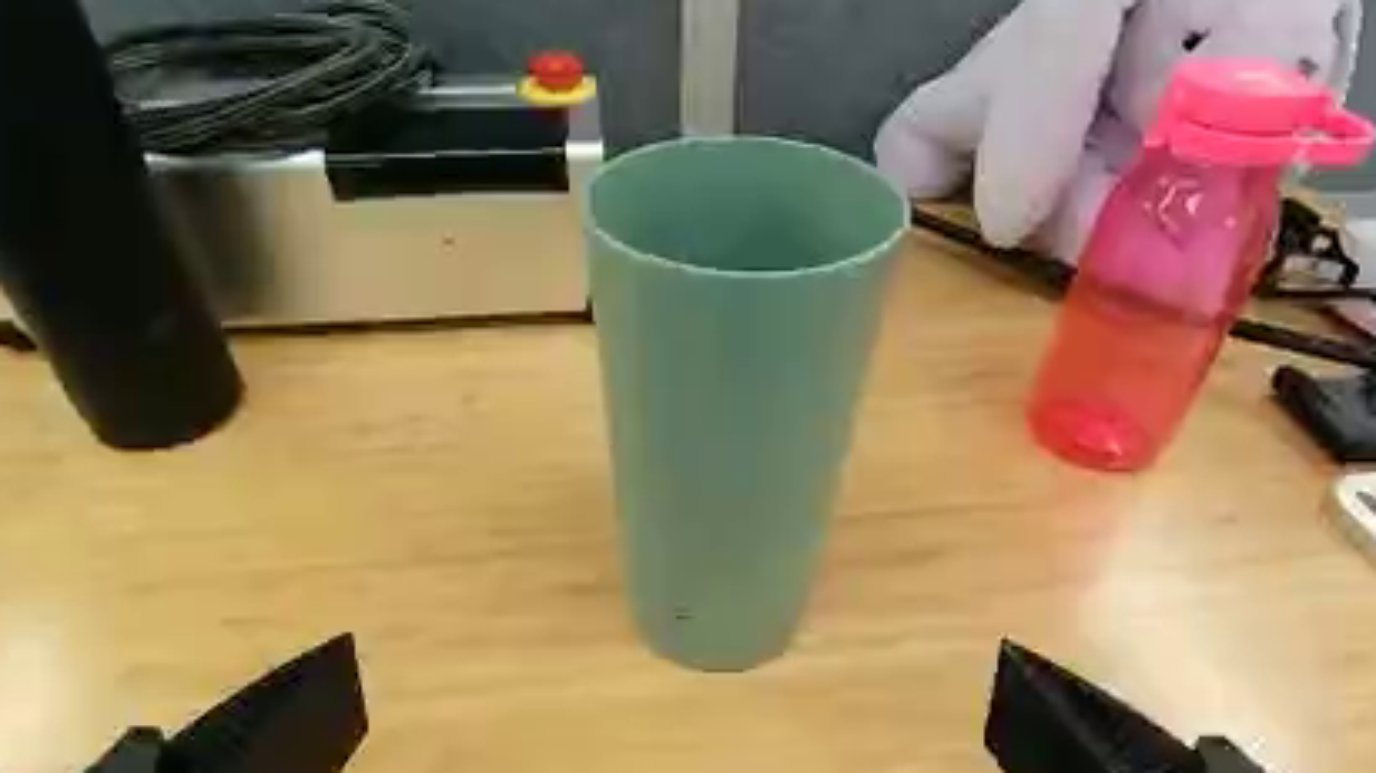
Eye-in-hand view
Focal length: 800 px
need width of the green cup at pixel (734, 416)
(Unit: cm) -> 7.4 cm
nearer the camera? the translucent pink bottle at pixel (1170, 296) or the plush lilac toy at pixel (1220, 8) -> the translucent pink bottle
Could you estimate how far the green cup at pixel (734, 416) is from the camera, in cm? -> 21.4 cm
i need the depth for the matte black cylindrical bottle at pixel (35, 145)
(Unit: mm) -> 305 mm
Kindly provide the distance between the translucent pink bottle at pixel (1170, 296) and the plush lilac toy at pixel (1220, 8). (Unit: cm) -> 18.2 cm
